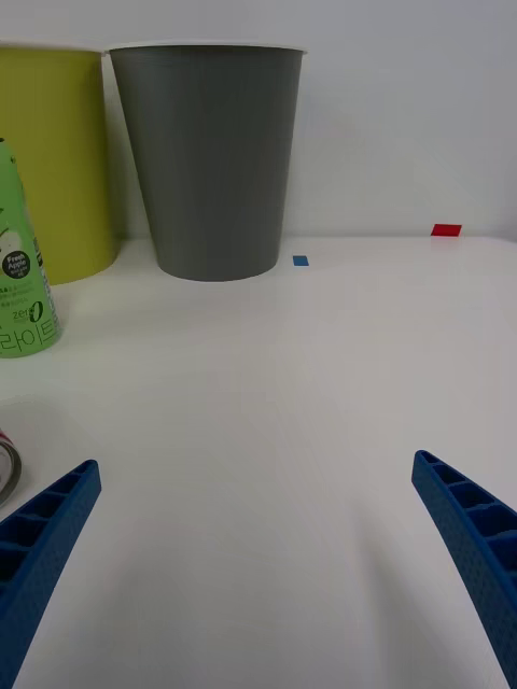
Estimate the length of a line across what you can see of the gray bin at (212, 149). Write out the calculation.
True size ≈ 22.5 cm
Opposite edges: (206, 45), (206, 280)
Apparent size = 280 − 45 = 235 px
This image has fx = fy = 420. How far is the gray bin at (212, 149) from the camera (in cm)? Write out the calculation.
Distance = focal length × true size / apparent size = 420 × 22.5 / 235 = 40.2 cm
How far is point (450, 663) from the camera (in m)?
0.166
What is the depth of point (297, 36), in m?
0.506
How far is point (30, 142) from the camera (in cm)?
39.8
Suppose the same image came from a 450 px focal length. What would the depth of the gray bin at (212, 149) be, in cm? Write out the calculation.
Distance = focal length × true size / apparent size = 450 × 22.5 / 235 = 43.1 cm
